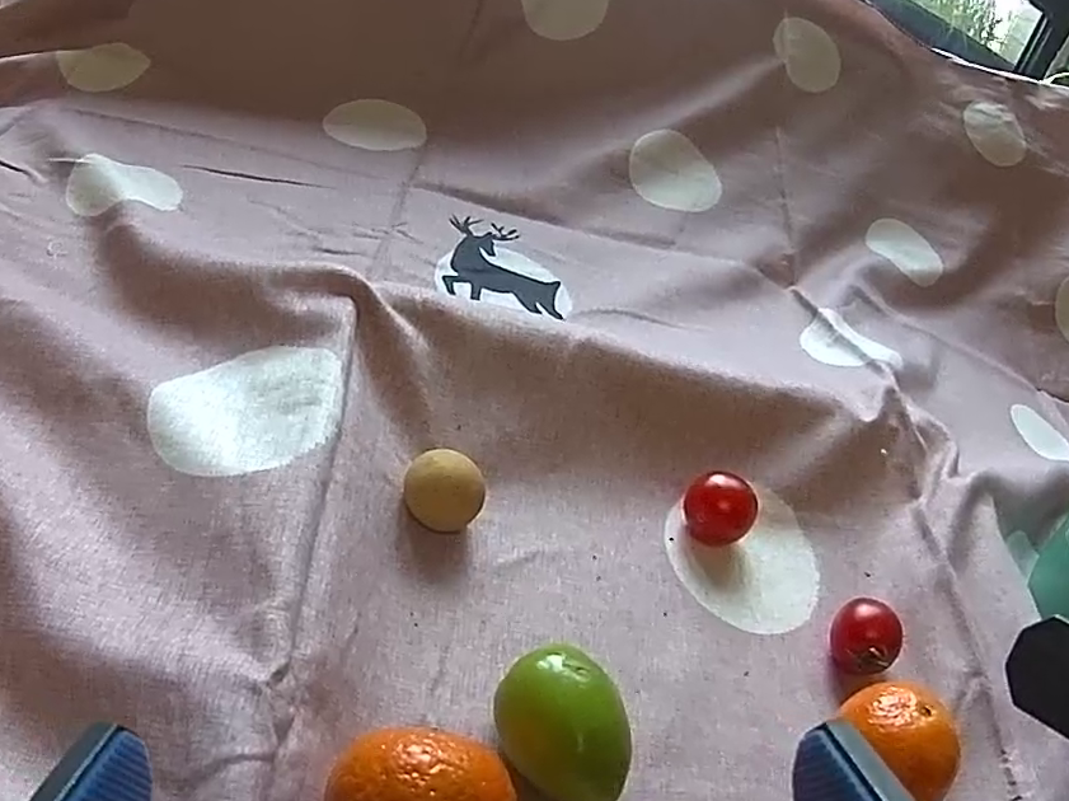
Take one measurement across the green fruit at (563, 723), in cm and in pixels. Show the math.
Physical span: about 4.1 cm
Endpoints: (509, 669), (623, 783)
Span in the image = sqrt((623 - 509)^2 + (783 - 669)^2) = 161 px
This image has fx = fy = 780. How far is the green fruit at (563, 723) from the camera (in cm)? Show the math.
Distance = focal length * physical span / span in the image = 780 * 4.1 / 161 = 19.9 cm
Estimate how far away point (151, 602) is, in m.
0.190
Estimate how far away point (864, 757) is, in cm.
9.3
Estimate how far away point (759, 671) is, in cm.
25.1
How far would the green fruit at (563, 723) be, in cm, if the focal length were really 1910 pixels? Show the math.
Distance = focal length * physical span / span in the image = 1910 * 4.1 / 161 = 48.6 cm
